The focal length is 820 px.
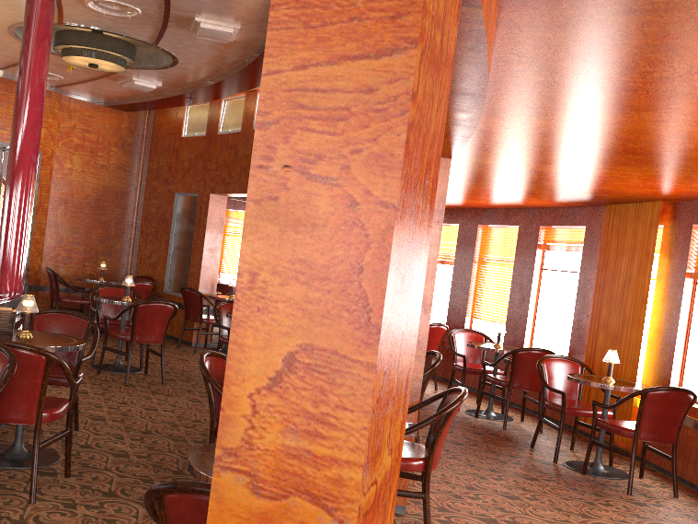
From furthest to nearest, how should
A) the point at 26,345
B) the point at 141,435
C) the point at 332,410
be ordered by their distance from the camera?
the point at 141,435 → the point at 26,345 → the point at 332,410

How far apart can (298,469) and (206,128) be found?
10198 millimetres

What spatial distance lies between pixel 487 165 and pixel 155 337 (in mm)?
3531

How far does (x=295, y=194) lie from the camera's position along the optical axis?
4.51ft

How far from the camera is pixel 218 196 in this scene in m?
10.9

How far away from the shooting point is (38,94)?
582 centimetres

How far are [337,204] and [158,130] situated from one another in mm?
11176

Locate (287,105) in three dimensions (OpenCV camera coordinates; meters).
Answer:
(-0.10, -0.26, 1.39)

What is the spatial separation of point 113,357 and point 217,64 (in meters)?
3.39

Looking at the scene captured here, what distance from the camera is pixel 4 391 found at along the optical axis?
13.0 ft

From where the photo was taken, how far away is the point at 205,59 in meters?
8.10

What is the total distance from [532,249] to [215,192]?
4.12 metres

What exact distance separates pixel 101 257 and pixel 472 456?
727 centimetres

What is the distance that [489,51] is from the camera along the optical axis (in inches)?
97.6

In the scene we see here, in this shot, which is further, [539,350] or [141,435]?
[539,350]

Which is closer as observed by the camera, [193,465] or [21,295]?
[193,465]

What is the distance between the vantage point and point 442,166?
4.67 meters

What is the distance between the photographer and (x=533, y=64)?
320 cm

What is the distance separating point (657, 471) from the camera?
680 cm

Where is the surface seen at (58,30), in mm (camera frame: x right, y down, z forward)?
(-2827, -2245, 7876)

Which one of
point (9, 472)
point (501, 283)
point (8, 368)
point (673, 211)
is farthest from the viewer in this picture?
point (501, 283)

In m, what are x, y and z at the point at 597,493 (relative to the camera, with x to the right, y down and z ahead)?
(1.75, 1.63, 5.81)

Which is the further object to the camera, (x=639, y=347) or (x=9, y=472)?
(x=639, y=347)
